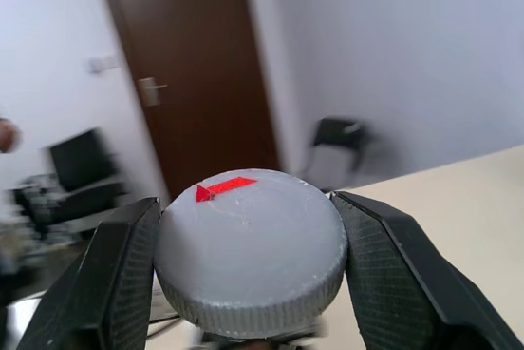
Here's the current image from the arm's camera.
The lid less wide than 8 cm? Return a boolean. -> True
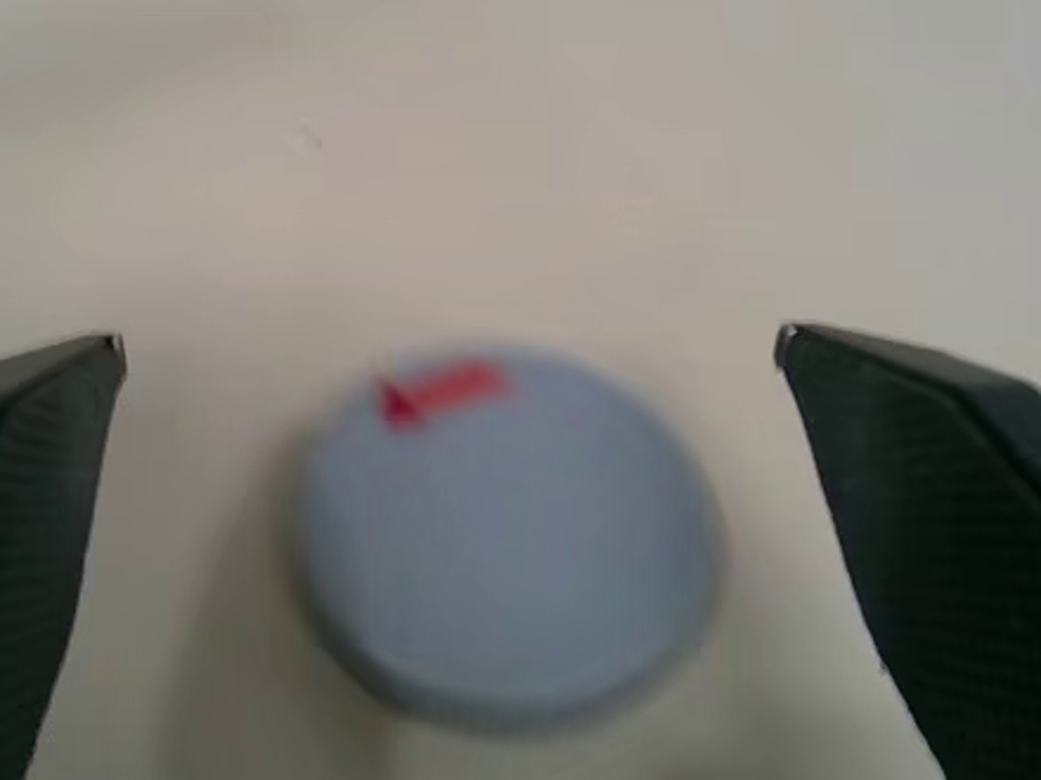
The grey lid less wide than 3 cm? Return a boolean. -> False
